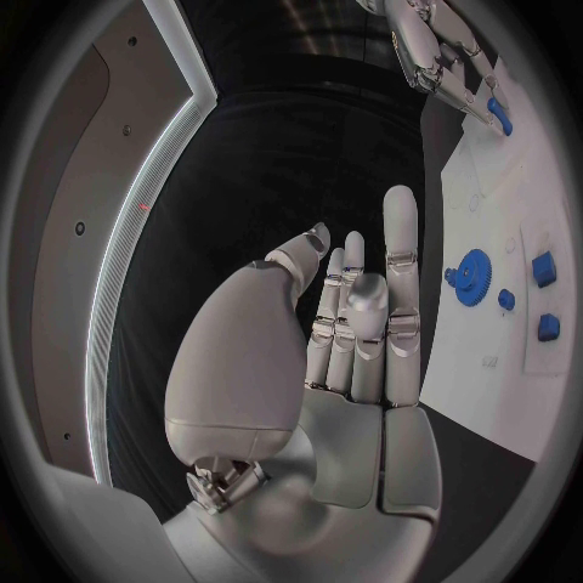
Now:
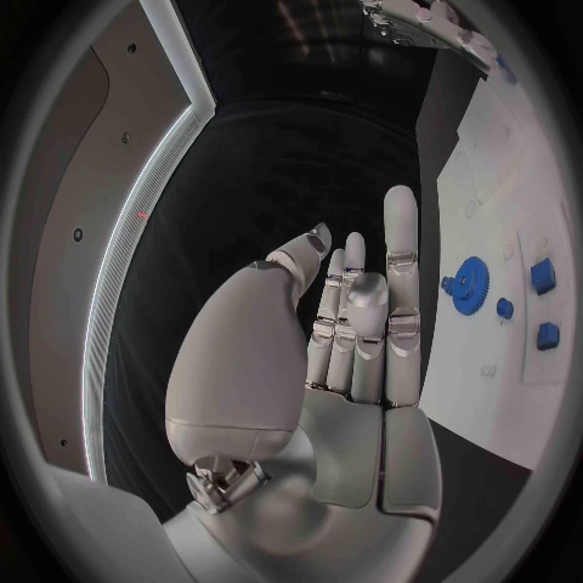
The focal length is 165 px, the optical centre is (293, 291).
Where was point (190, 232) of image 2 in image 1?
[192, 224]
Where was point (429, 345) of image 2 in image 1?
[431, 335]
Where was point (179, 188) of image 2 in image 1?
[180, 181]
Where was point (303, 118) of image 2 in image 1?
[305, 110]
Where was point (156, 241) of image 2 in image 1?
[157, 233]
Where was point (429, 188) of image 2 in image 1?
[433, 181]
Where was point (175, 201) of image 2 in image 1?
[177, 193]
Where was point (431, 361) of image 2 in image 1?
[432, 353]
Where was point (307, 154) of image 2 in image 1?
[310, 147]
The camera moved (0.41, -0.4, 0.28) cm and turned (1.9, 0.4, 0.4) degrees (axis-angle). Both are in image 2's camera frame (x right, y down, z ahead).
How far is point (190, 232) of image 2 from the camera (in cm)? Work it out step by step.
Match in image 1: (192, 224)
Lens distortion: too large to triangulate
Depth by eye ≈ 76.4 cm
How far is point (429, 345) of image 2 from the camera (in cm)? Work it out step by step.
Match in image 1: (431, 335)
Lens distortion: too large to triangulate
Depth by eye ≈ 22.1 cm
